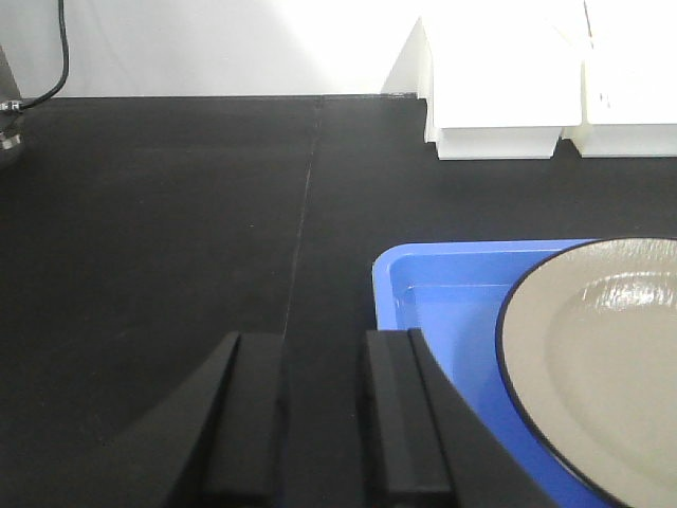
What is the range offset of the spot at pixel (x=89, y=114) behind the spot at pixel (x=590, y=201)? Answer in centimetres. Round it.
22

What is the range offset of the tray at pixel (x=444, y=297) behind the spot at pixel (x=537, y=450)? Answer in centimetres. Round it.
10

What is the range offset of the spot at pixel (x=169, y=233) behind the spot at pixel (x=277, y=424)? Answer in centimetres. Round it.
43

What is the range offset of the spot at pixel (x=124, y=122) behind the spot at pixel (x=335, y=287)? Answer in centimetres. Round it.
28

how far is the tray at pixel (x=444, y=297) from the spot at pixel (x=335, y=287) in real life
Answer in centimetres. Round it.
9

